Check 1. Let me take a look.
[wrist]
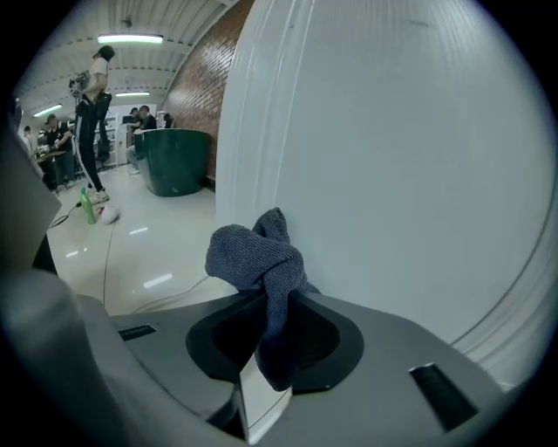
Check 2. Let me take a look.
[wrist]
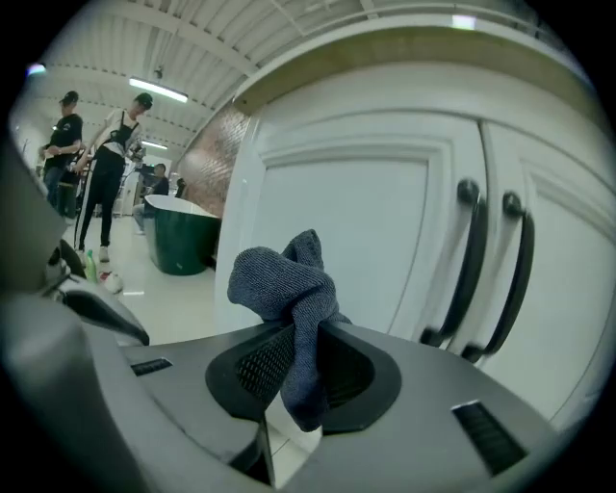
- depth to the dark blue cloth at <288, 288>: 9.2cm
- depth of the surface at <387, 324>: 10.5cm
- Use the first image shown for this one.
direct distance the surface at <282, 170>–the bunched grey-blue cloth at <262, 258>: 7.0cm
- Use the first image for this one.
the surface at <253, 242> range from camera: 9.1cm
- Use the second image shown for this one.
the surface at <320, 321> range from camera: 9.6cm
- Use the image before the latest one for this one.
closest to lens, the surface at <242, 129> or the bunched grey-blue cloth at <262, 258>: The bunched grey-blue cloth at <262, 258>
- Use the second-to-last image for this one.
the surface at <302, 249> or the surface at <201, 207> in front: The surface at <302, 249>
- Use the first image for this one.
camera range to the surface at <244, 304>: 7.5cm
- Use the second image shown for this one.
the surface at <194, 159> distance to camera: 227.2cm
